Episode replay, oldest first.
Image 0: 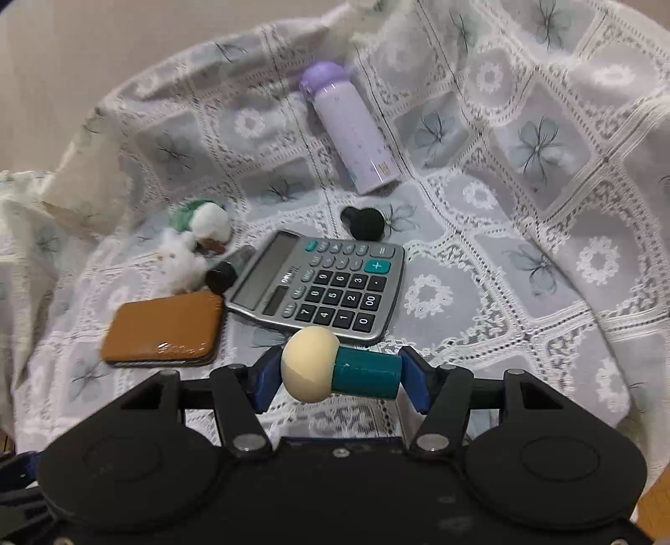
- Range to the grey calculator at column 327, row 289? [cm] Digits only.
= 27.3
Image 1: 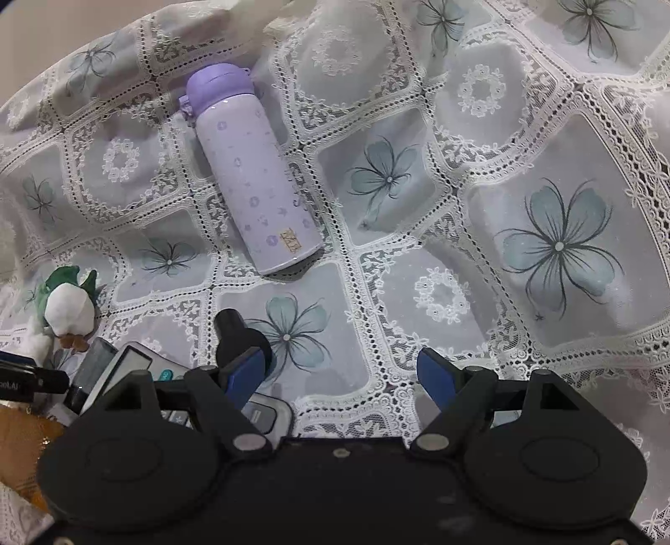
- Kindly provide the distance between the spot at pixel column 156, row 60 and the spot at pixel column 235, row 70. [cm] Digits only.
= 8.1
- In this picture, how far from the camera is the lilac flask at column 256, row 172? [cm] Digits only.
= 22.4
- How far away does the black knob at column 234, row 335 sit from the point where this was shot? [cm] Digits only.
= 18.8
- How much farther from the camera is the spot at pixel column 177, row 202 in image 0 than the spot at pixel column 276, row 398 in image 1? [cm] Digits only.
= 27.1
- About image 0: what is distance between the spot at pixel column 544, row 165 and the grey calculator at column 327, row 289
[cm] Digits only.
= 23.8
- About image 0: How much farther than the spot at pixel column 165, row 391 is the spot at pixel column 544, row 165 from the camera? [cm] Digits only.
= 16.8
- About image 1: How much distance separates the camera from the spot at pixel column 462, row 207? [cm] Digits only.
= 19.4
